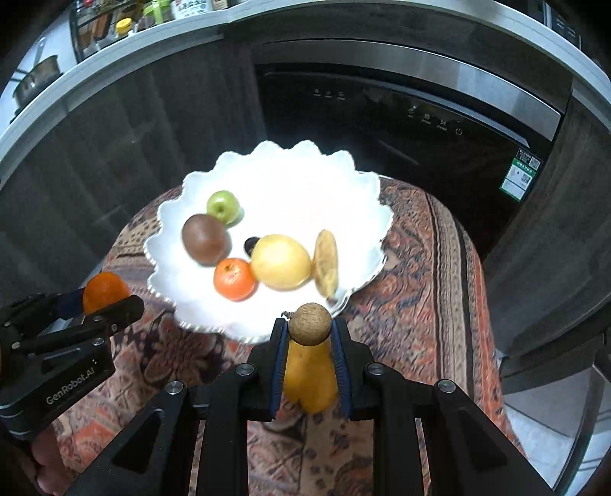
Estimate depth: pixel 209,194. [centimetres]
30.4 cm from the camera.

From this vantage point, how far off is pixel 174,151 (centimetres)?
Depth: 40.9 cm.

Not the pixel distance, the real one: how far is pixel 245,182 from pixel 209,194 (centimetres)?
That's roughly 5.6 cm.

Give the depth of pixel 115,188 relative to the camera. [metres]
About 0.335 m from the camera.

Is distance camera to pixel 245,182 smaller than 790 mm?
yes

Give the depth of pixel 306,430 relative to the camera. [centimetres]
17.5 cm, roughly.

